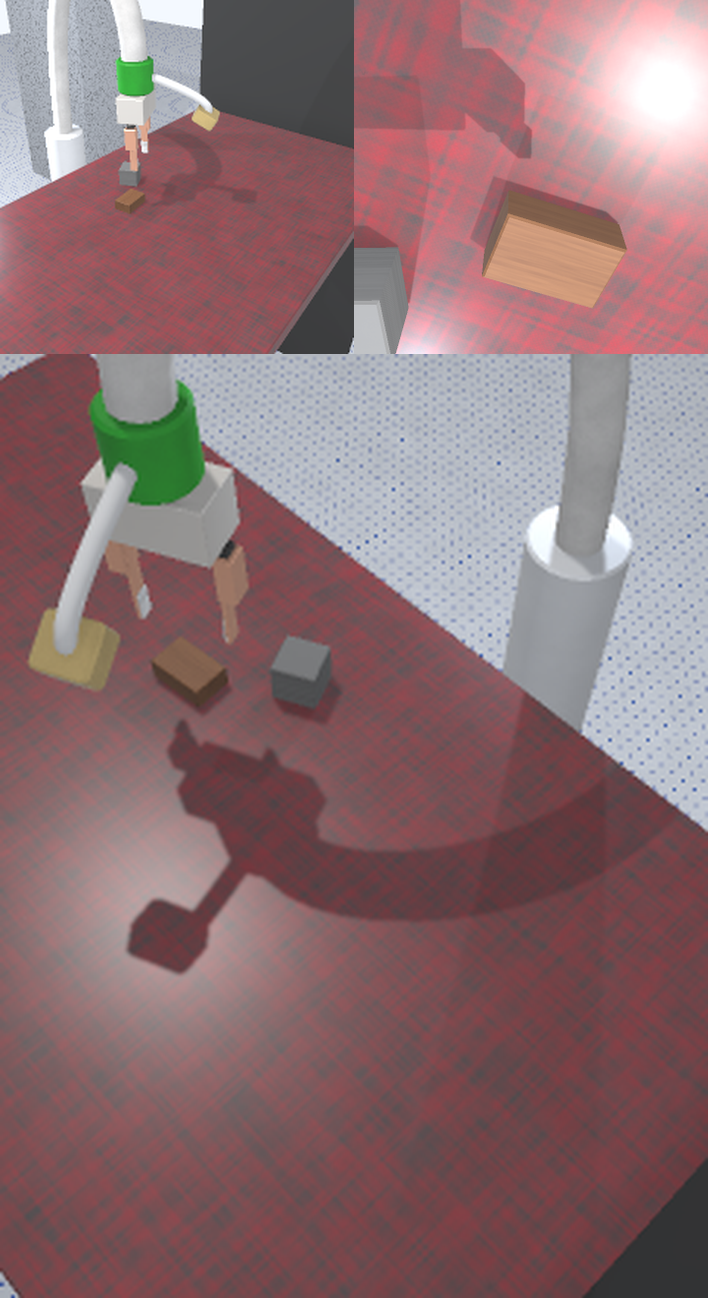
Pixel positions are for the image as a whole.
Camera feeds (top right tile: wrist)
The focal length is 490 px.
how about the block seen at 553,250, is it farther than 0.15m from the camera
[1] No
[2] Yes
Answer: 2
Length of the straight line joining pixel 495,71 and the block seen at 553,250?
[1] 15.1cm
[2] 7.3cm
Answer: 2
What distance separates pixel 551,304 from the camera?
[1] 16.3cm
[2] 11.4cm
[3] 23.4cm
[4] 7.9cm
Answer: 3
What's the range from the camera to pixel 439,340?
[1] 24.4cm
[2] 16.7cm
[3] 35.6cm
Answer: 1
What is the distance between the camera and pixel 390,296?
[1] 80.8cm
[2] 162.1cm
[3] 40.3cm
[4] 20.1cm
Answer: 4
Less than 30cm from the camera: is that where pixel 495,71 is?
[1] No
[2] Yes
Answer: 2
